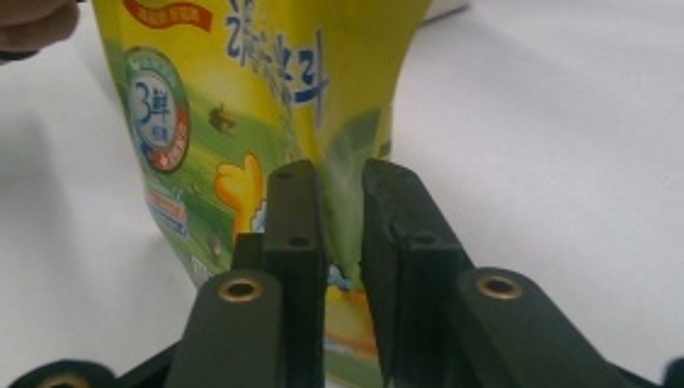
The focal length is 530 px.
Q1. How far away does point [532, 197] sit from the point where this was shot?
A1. It's 24.1 cm away.

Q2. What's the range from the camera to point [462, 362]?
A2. The camera is 7.4 cm from point [462, 362].

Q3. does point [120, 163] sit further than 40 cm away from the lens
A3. Nope.

